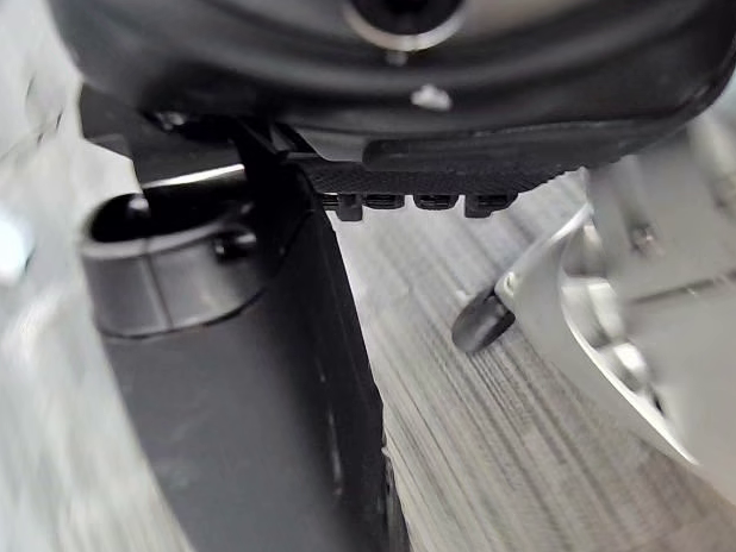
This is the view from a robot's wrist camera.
From the lens, the point at 199,474 is about 0.056m away.
The distance separating the point at 623,543 and the point at 334,328 is roughly 0.660m.
The distance between the lens and the point at 600,118 is 0.052m.
